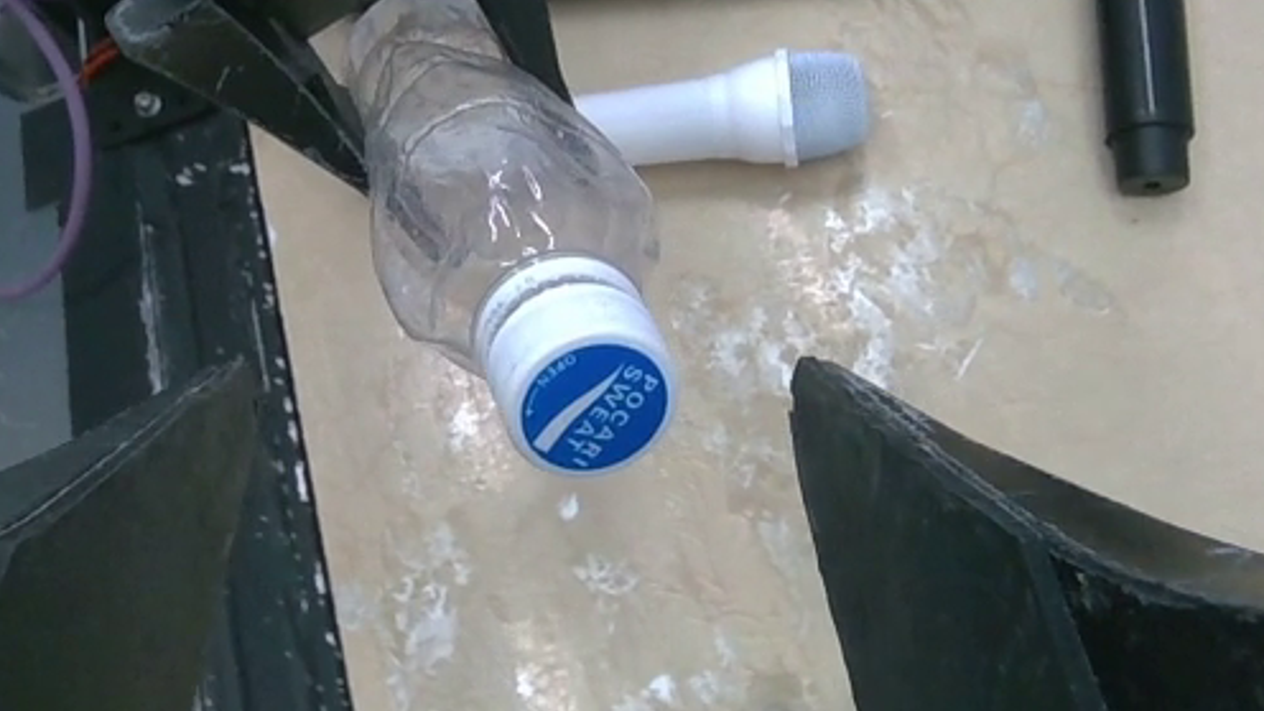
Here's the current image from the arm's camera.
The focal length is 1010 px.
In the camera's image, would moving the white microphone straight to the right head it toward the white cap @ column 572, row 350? no
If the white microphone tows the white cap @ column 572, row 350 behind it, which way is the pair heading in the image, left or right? right
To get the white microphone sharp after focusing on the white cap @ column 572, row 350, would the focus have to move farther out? yes
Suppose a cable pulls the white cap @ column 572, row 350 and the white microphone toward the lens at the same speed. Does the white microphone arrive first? no
